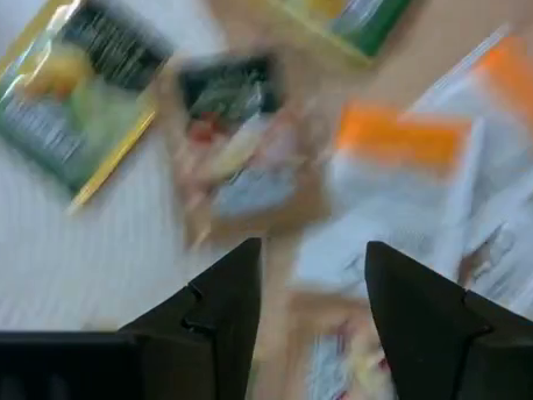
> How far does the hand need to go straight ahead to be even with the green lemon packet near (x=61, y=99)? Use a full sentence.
To be level with the green lemon packet near (x=61, y=99), the gripper must still advance 3.0 inches.
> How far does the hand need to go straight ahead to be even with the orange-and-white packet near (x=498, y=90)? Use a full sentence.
To be level with the orange-and-white packet near (x=498, y=90), the gripper must still advance 3.8 inches.
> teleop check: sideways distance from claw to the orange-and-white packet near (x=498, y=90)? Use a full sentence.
In the left-right direction, the orange-and-white packet near (x=498, y=90) is displaced from the claw by 3.7 inches to the right.
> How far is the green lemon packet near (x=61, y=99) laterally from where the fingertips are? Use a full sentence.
In the left-right direction, the green lemon packet near (x=61, y=99) is displaced from the claw by 4.4 inches to the left.
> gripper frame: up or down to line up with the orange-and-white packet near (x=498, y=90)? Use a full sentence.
To aim directly at the orange-and-white packet near (x=498, y=90), the end effector must shift, in its own frame, up.
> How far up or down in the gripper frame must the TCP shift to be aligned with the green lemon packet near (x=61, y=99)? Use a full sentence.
Measured in the wrist cam image, the green lemon packet near (x=61, y=99)'s vertical distance from the end effector's aim line is 1.5 inches up.
